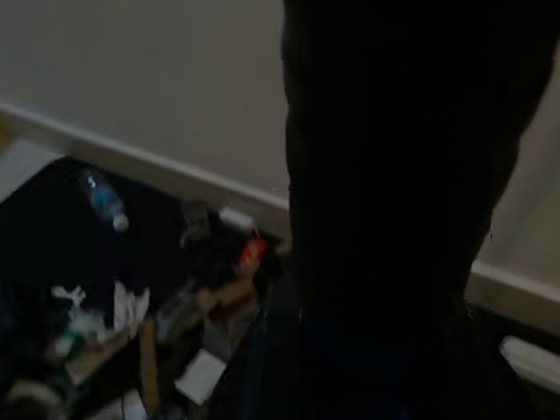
How far does the camera sit from the spot at (76, 323)?
=> 0.979 m
Identify the one closer to the camera: the spot at (255, 201) or the spot at (145, 329).
=> The spot at (145, 329)
Can you tell how far the spot at (245, 190) is from the camera?
=> 1.104 m
